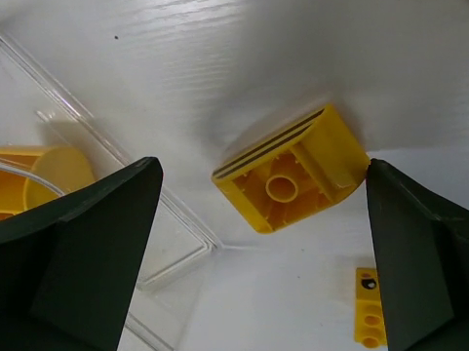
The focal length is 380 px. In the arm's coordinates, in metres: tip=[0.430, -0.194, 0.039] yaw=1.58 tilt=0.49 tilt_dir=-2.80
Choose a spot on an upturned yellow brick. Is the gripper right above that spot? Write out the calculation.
Upturned yellow brick: at (291, 171)
Spot straight below the gripper: (258, 160)
Gap right in the picture: about 0.014 m
Gap up in the picture: about -0.001 m
Picture right, in the arm's axes = (cos(yaw), sin(yaw)) = (cos(1.58), sin(1.58)) = (-0.009, 1.000)
Picture up, in the arm's axes = (-sin(yaw), cos(yaw)) = (-1.000, -0.009)
Move = gap right * picture right + gap up * picture up = 0.014 * (-0.009, 1.000) + (-0.001) * (-1.000, -0.009) = (0.001, 0.014) m
New position = tip + move = (0.430, -0.194) + (0.001, 0.014) = (0.431, -0.180) m
Length of the move = sqrt(0.001^2 + 0.014^2) = 0.014 m
Lined up (within 0.02 m)? 0.014 < 0.02, so yes
